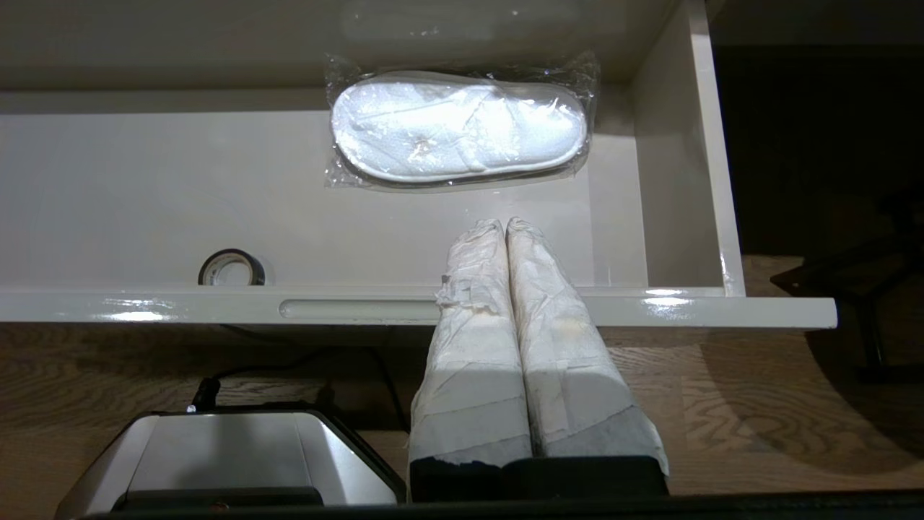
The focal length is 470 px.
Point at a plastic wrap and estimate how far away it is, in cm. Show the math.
Position in the image: (437, 127)
Edges: (331, 124), (592, 119)
Apparent span = sqrt((592 - 331)**2 + (124 - 119)**2) = 261 px
True span ~ 28.3 cm
Depth = focal length * true span / apparent span = 470 * 28.3 / 261 = 51.0 cm
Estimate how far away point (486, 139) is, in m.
0.500
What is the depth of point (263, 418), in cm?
59.3
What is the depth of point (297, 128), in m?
0.539
